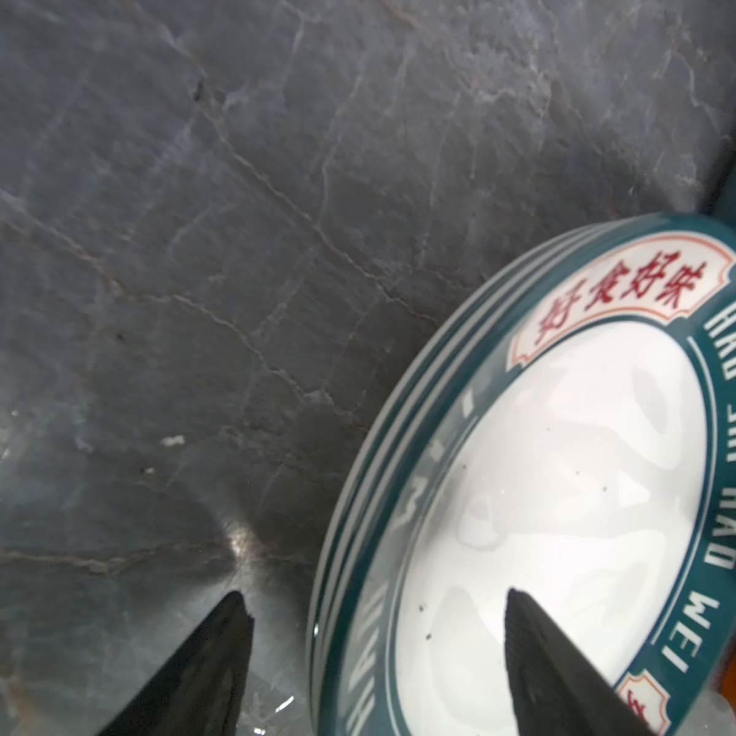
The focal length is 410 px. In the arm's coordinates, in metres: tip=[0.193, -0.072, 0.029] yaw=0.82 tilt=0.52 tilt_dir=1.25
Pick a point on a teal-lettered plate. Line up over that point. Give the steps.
Teal-lettered plate: at (573, 463)
Where the gripper would land: (375, 611)
Gap right in the picture: about 0.079 m
Gap up in the picture: about 0.012 m
Picture right, in the arm's axes = (cos(yaw), sin(yaw)) = (cos(0.82), sin(0.82)) = (0.682, 0.731)
Picture up, in the arm's axes = (-sin(yaw), cos(yaw)) = (-0.731, 0.682)
Move = gap right * picture right + gap up * picture up = 0.079 * (0.682, 0.731) + 0.012 * (-0.731, 0.682) = (0.045, 0.066) m
Goal = tip + move = (0.193, -0.072) + (0.045, 0.066) = (0.238, -0.006) m
Length of the move = sqrt(0.045^2 + 0.066^2) = 0.080 m
Lined up already (within 0.02 m)? 0.080 >= 0.02, so no
